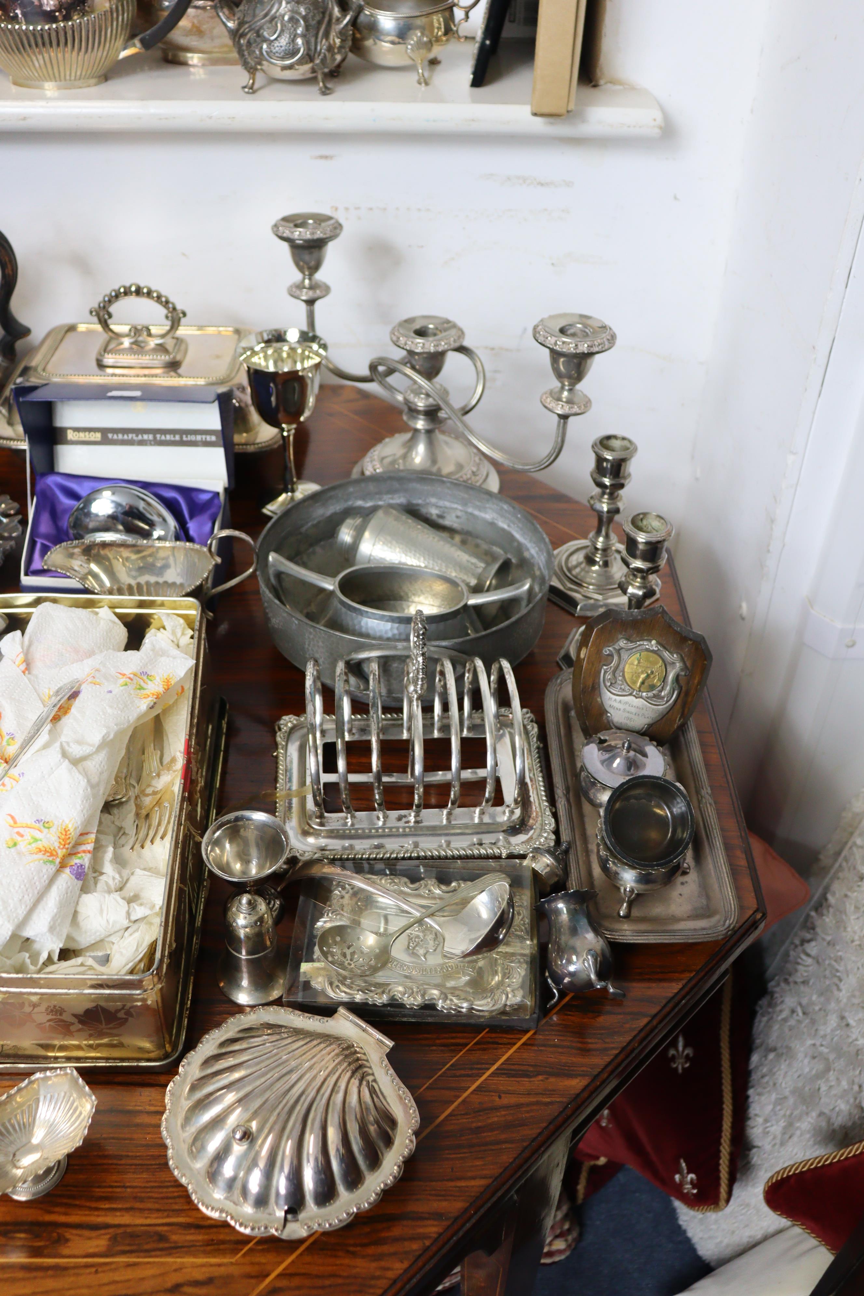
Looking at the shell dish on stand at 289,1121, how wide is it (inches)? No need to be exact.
5
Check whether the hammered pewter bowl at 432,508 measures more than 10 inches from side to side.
No.
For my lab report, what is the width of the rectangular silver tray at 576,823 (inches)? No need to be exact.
4
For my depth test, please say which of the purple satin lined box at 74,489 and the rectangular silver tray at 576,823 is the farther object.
purple satin lined box
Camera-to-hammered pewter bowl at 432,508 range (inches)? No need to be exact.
43
